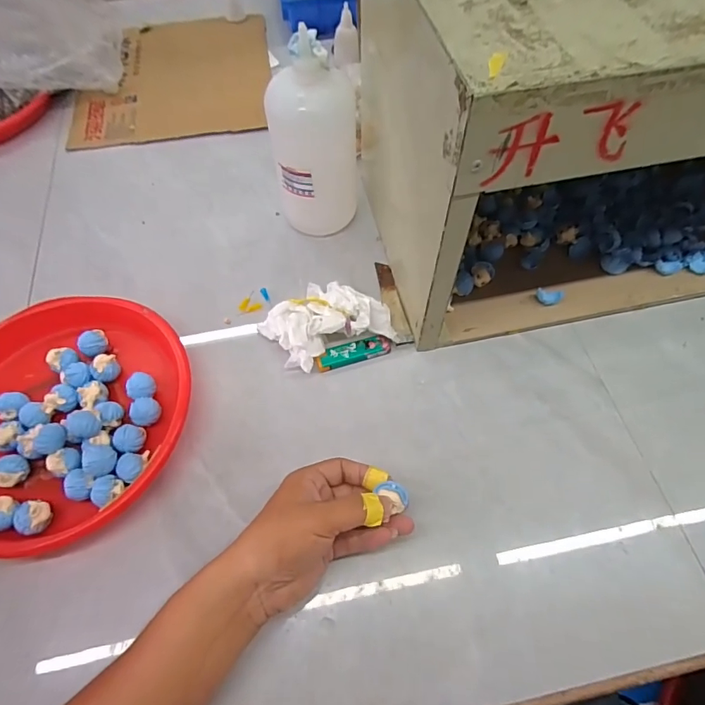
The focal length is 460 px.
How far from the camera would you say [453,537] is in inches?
15.83

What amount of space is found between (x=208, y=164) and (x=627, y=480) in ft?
2.07

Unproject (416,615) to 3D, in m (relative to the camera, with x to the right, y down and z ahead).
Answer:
(0.052, 0.213, 0.373)

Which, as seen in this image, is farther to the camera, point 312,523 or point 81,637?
point 81,637

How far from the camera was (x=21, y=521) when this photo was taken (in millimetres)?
387

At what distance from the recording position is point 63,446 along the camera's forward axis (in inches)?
16.67

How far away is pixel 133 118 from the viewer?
70.3cm

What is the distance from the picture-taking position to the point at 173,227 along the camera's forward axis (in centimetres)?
59.4

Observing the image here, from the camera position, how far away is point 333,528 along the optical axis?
335 mm

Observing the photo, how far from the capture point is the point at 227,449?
440 millimetres

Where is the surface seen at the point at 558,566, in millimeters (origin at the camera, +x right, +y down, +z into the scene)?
(173, 180, 387)

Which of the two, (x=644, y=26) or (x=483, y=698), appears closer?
(x=644, y=26)

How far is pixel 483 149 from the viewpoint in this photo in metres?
0.29

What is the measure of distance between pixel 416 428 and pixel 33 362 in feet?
1.31

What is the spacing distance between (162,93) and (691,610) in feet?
3.07

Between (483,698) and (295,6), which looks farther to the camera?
(295,6)

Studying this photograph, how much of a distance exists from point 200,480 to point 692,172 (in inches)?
27.31

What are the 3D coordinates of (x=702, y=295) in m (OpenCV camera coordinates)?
(0.388, -0.063, 0.509)

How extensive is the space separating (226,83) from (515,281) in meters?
0.61

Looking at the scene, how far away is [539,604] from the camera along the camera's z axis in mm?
376

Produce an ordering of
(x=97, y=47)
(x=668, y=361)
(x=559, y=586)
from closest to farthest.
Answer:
(x=559, y=586)
(x=668, y=361)
(x=97, y=47)

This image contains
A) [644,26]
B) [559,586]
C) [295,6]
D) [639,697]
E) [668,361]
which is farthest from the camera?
[295,6]

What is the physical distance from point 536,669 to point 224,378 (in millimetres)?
371
